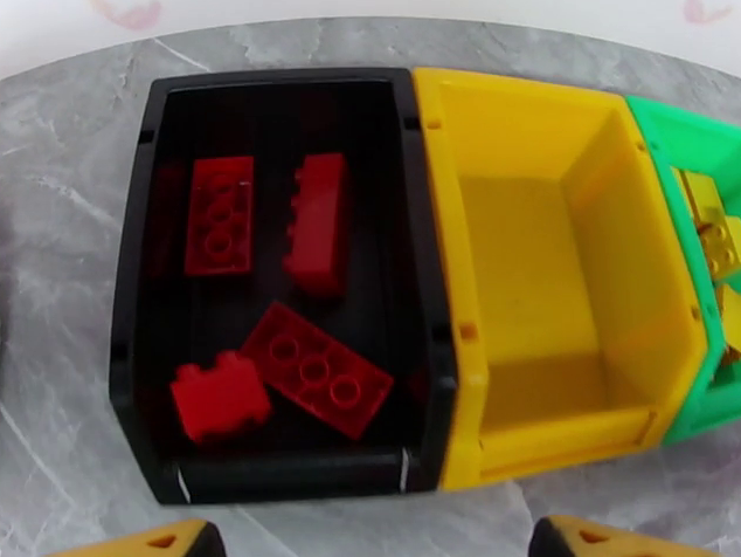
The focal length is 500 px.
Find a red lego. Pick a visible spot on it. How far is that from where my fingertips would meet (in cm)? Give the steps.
Where the fingertips would meet: pixel (391, 542), depth: about 9.0 cm
Red lego: pixel (311, 368), depth: about 21.2 cm
Ahead = object depth - fingertip depth = 21.2 - 9.0 = 12.2 cm
Right of the fingertips: about -3.2 cm
Down from the fingertips: about -1.9 cm
Total distance = sqrt(ahead^2 + right^2 + down^2) = sqrt(12.2^2 + (-3.2)^2 + (-1.9)^2) = 12.8 cm
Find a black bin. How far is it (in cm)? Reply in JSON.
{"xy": [174, 318], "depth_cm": 20.4}
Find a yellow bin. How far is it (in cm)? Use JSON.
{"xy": [580, 332], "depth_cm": 25.8}
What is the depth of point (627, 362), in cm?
23.1
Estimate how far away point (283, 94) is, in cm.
20.2
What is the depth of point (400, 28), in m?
0.32
